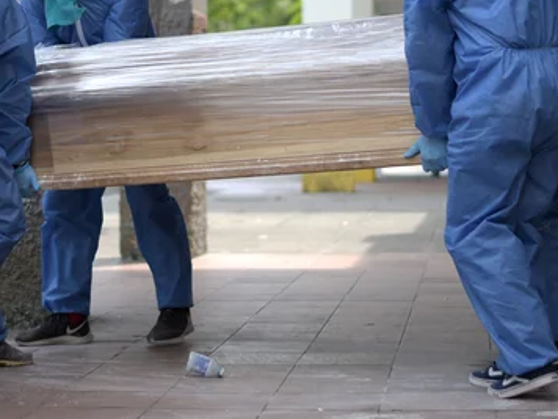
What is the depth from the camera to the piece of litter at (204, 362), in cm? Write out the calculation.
Edges: (186, 361), (224, 371)
Actual size parallel to the image plane ≈ 15.5 cm
Size in pixels = √((224 - 186)² + (371 - 361)²) = 39 px
Focal length ≈ 1610 px
Distance from the camera = focal length × actual size / size in pixels = 1610 × 15.5 / 39 = 639.9 cm
